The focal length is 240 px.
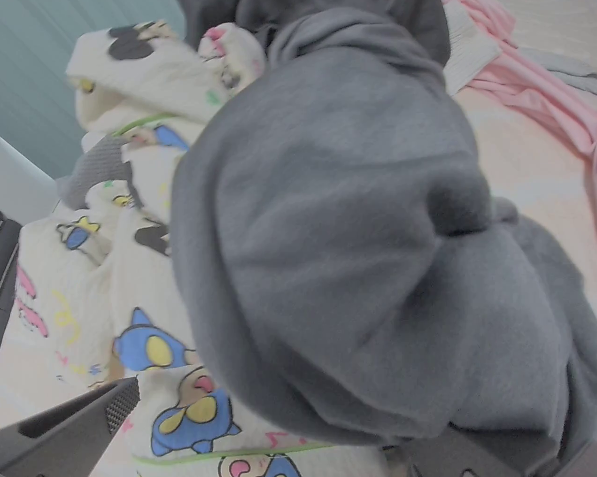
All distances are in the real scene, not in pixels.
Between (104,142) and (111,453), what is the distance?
0.217 metres

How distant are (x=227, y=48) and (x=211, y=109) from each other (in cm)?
5.0

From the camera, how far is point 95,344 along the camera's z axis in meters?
0.088

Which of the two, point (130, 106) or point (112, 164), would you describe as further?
point (112, 164)

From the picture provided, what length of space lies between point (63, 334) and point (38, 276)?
3.2cm

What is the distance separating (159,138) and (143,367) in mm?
101

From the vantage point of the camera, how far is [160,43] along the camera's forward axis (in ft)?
0.234

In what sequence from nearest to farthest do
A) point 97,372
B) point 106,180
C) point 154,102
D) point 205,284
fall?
point 205,284 < point 154,102 < point 97,372 < point 106,180

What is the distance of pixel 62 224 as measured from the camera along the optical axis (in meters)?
0.085

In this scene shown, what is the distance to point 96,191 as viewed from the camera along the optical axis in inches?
5.06

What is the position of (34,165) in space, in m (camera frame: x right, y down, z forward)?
(-1.922, -0.619, 1.106)

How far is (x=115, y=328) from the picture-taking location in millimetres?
84

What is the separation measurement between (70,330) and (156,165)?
0.301 ft

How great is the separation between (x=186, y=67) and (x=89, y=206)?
12.4cm

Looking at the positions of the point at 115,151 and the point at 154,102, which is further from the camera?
the point at 115,151

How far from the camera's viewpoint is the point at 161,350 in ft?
0.281

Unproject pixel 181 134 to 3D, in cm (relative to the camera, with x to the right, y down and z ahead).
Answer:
(-4.4, -4.2, 8.4)

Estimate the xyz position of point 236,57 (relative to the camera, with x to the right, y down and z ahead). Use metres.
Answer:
(-0.026, -0.090, 0.103)

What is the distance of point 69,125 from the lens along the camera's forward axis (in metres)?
1.048

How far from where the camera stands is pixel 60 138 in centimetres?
108.0

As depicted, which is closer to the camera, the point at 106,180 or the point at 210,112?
the point at 210,112

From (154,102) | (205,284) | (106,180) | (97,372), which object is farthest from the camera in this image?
(106,180)

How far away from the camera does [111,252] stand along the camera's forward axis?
90 millimetres
